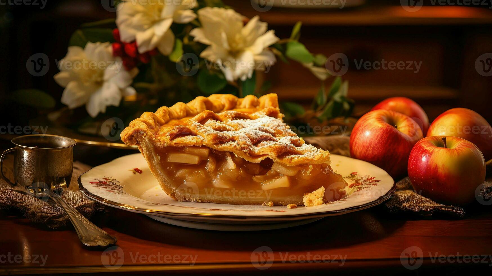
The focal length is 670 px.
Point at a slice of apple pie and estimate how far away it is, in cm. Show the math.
Location: (231, 153)
Edges: (123, 131), (345, 182)
Apparent size = √((345 - 123)² + (182 - 131)²) = 228 px
True size ≈ 19.3 cm
Distance = focal length × true size / apparent size = 670 × 19.3 / 228 = 56.7 cm
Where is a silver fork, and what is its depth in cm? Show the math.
Location: (74, 216)
Edges: (33, 183), (108, 244)
Apparent size = √((108 - 33)² + (244 - 183)²) = 97 px
True size ≈ 7.1 cm
Distance = focal length × true size / apparent size = 670 × 7.1 / 97 = 49.0 cm
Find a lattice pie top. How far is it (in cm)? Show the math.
Location: (227, 129)
Edges: (131, 122), (327, 153)
Apparent size = √((327 - 131)² + (153 - 122)²) = 198 px
True size ≈ 17.3 cm
Distance = focal length × true size / apparent size = 670 × 17.3 / 198 = 58.5 cm
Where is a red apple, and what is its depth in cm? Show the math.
Location: (446, 169)
Edges: (409, 157), (484, 180)
Apparent size = √((484 - 409)² + (180 - 157)²) = 78 px
True size ≈ 6.4 cm
Distance = focal length × true size / apparent size = 670 × 6.4 / 78 = 55.0 cm
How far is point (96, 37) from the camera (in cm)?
67.0
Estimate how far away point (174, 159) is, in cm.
56.2
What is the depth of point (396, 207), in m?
0.538
